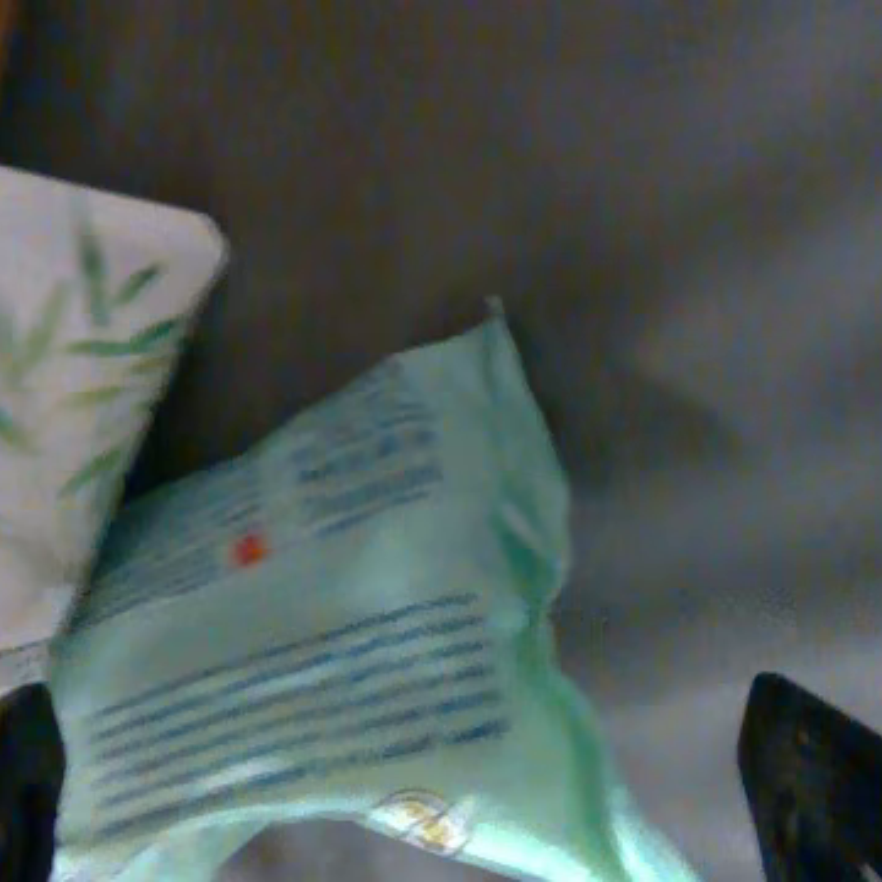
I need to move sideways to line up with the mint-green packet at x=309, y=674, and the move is 1.2 cm to the left.
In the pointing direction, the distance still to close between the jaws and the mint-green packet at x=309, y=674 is 0.9 cm.
